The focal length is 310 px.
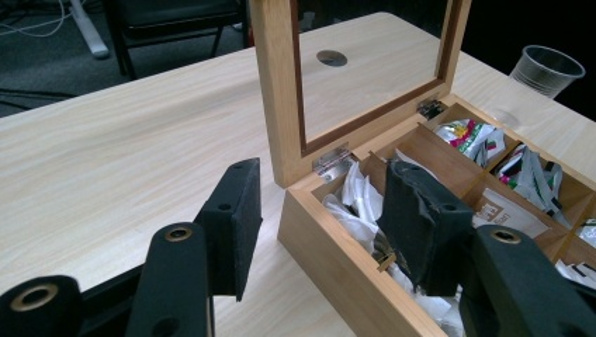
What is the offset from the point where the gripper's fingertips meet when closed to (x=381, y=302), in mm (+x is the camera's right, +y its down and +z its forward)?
(40, 72, 66)

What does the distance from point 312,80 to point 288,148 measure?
1.90 inches

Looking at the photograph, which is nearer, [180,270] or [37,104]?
[180,270]

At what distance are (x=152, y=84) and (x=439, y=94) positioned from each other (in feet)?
1.103

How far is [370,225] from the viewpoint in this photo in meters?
0.201

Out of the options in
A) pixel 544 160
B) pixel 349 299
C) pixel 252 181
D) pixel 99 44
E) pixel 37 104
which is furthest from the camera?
pixel 99 44

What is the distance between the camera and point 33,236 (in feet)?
0.793

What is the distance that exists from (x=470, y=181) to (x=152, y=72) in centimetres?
146.9

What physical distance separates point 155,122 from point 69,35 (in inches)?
64.40

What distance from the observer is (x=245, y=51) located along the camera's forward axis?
1.521 feet

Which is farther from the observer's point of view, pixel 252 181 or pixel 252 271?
pixel 252 271

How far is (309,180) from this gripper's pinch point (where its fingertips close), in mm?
108

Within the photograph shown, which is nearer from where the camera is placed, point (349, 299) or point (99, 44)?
point (349, 299)

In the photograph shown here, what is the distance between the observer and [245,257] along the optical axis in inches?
3.41

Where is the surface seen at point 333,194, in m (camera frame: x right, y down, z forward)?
(0.027, 0.020, 0.233)

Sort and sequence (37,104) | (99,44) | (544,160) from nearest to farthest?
1. (544,160)
2. (37,104)
3. (99,44)

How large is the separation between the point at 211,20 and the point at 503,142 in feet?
3.243

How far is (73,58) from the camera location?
4.583ft

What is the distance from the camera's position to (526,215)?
0.232 meters

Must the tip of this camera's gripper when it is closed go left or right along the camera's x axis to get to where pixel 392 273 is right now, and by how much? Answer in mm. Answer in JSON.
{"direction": "right", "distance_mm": 50}

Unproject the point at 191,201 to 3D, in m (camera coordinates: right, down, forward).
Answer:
(-0.098, 0.030, 0.282)

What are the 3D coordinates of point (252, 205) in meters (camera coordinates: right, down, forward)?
(-0.014, 0.012, 0.096)

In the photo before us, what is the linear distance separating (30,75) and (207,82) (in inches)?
54.34

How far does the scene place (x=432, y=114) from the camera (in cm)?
29.9

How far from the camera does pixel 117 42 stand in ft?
3.163

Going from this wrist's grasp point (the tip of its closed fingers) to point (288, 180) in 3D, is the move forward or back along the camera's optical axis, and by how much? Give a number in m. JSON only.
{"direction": "forward", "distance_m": 0.102}

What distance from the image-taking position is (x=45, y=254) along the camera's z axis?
234 millimetres
